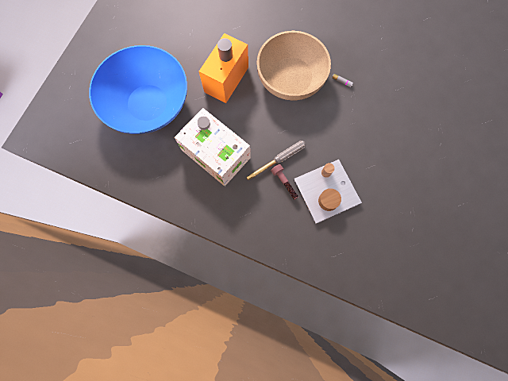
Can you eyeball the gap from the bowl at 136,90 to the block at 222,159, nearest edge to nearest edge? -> approx. 32 mm
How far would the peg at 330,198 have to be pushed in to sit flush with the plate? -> approx. 22 mm
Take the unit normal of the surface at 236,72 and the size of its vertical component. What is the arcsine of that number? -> approx. 0°
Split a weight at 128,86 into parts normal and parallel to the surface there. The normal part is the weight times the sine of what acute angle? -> approx. 56°
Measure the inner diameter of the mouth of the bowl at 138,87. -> approx. 183 mm
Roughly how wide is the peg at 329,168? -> approx. 20 mm
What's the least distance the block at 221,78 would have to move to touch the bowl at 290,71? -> approx. 21 mm
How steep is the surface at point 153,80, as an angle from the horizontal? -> approx. 34°
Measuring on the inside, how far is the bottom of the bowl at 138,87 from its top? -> approx. 59 mm
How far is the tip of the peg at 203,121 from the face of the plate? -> approx. 10 mm
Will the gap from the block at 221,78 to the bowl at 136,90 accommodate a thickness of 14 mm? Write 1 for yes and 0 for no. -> 1
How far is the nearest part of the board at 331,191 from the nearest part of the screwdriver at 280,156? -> approx. 42 mm
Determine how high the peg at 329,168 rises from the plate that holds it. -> approx. 30 mm
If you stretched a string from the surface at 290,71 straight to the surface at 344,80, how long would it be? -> approx. 115 mm
